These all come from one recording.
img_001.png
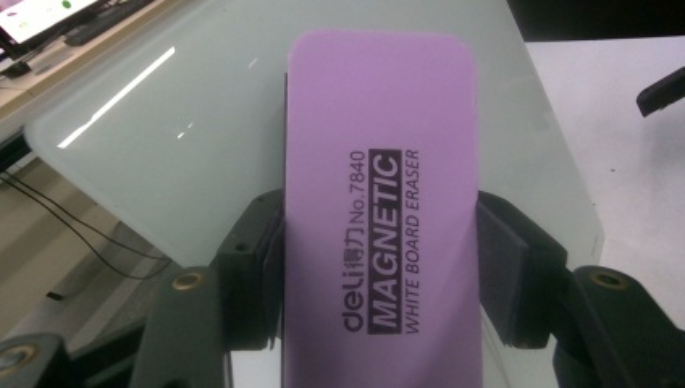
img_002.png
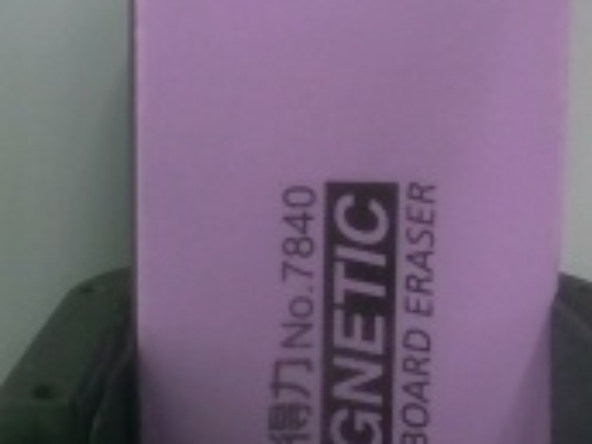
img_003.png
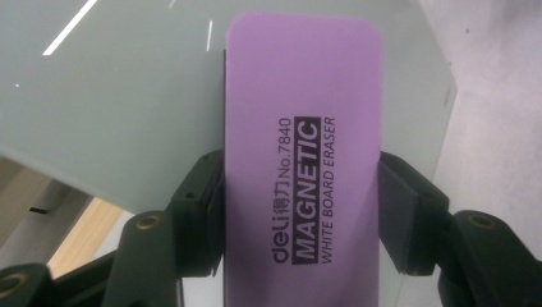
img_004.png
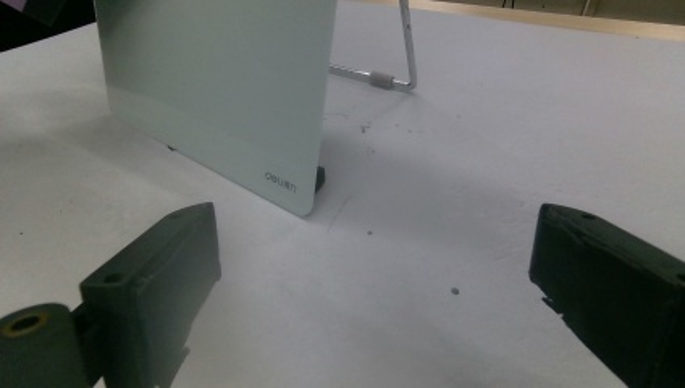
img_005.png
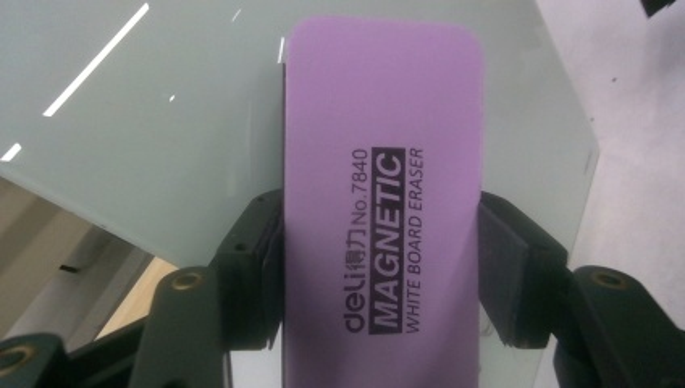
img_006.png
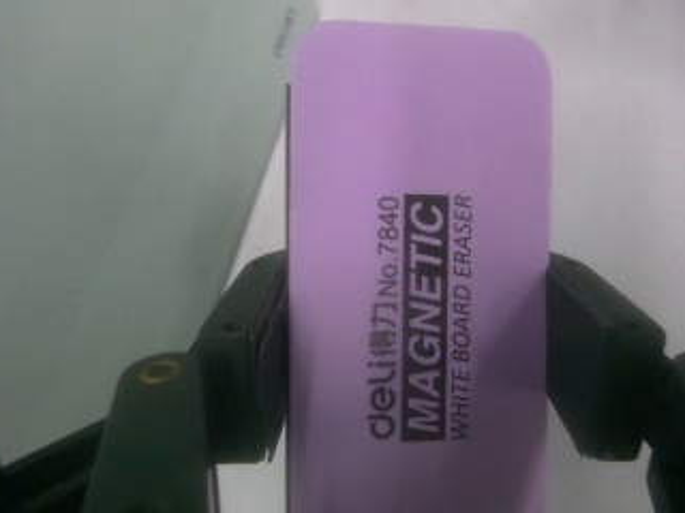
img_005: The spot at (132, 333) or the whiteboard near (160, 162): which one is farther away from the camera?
the whiteboard near (160, 162)
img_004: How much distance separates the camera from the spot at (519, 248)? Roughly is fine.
approx. 16 cm
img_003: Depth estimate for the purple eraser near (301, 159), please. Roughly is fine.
approx. 8 cm
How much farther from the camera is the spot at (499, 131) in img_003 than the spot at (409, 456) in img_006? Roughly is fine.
15 cm
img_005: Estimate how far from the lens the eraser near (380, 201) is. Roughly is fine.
approx. 8 cm
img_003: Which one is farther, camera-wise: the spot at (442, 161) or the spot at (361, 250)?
the spot at (442, 161)
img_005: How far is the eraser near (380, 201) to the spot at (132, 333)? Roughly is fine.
approx. 6 cm
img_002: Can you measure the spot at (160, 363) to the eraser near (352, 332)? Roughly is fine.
approx. 2 cm
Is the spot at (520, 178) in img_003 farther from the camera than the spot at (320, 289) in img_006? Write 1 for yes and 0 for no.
1
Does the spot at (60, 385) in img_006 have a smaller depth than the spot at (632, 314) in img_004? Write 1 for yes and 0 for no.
0
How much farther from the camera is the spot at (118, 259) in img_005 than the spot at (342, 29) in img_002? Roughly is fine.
150 cm
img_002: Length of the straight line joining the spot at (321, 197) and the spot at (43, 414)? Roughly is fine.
approx. 4 cm
